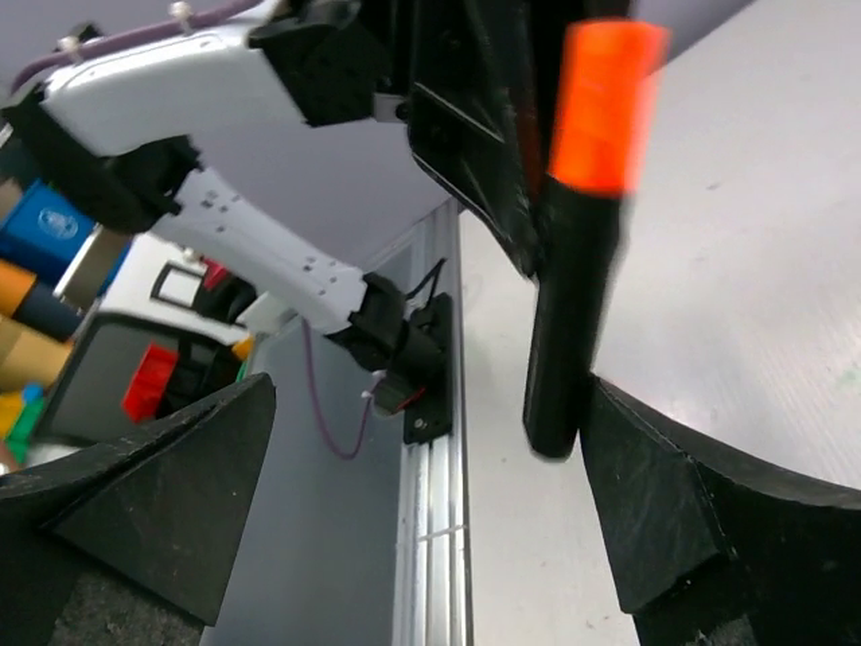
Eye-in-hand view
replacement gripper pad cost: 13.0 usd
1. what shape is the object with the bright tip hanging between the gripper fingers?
a long, thin cylinder
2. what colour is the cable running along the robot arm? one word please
purple
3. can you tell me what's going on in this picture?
a close-up tilted view past dark gripper fingers shows a black and orange stick-like object over a pale surface, with a white and black robot arm and colourful clutter behind it.
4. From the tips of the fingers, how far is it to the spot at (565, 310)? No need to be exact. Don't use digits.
Five centimetres
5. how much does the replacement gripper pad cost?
the replacement gripper pad costs 13.0 usd.
